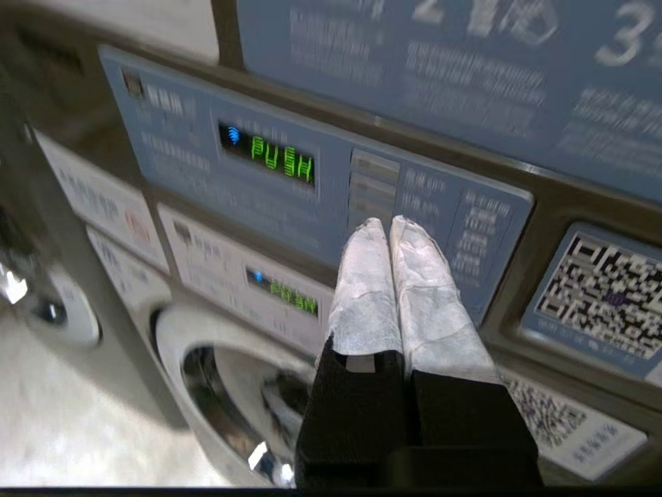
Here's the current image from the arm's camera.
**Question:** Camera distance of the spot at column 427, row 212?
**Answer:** 9.0in

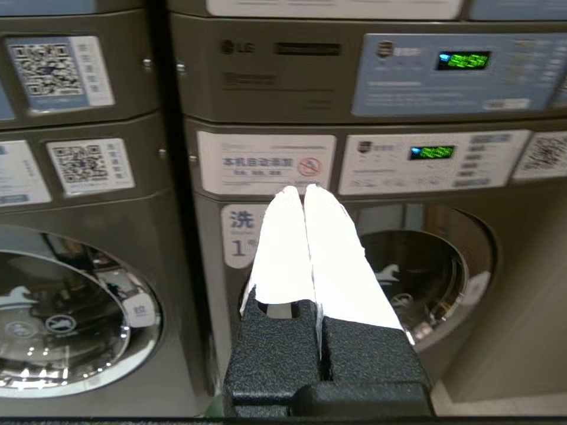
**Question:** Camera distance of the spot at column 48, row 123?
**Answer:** 18.7in

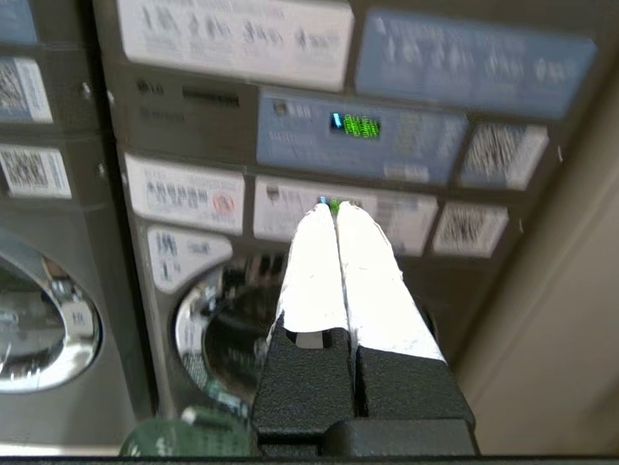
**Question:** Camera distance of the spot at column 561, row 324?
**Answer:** 30.1in

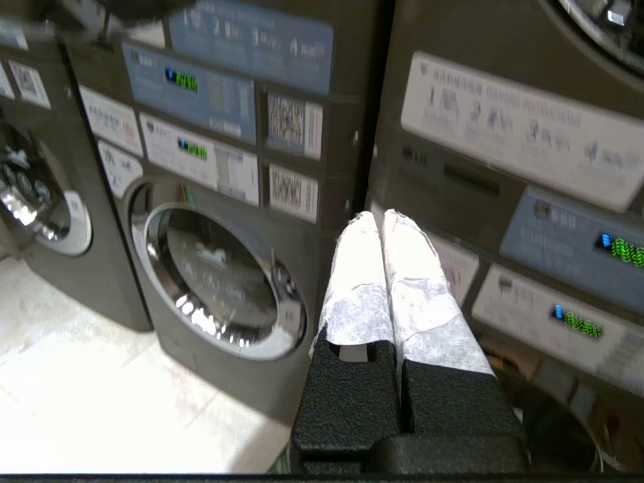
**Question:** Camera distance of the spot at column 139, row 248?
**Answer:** 46.3in

